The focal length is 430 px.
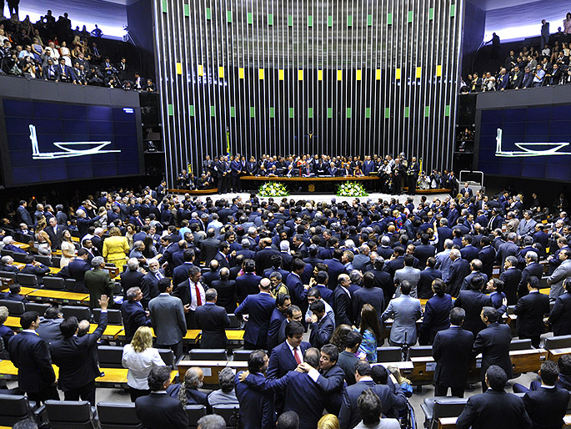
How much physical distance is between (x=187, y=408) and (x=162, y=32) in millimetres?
19017

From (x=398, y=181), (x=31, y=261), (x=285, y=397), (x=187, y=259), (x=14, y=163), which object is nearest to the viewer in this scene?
(x=285, y=397)

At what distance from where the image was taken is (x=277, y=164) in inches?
746

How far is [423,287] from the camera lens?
246 inches

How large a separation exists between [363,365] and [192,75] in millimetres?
19329

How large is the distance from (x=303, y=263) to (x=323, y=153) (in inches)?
648

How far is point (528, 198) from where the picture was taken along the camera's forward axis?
17.5m

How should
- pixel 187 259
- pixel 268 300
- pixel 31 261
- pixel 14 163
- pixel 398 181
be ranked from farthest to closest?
pixel 398 181
pixel 14 163
pixel 31 261
pixel 187 259
pixel 268 300

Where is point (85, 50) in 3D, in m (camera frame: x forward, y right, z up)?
(18.91, -8.38, 6.90)

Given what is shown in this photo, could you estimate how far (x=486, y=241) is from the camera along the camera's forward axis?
7.03m

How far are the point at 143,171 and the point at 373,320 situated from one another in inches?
657

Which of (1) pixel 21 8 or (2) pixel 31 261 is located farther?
(1) pixel 21 8

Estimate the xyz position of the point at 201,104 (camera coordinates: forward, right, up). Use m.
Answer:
(20.67, -3.91, 5.14)

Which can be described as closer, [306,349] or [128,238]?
[306,349]

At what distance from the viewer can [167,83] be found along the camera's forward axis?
19.8m

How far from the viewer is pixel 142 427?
3.65 m

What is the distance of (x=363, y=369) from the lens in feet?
10.3

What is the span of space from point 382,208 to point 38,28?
16319mm

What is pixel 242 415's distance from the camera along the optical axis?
11.3 feet

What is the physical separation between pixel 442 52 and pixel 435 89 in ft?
5.50

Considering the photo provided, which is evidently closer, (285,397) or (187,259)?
(285,397)

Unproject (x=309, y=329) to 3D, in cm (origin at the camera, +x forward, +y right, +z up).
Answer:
(659, 37, -174)

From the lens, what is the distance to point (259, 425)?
135 inches
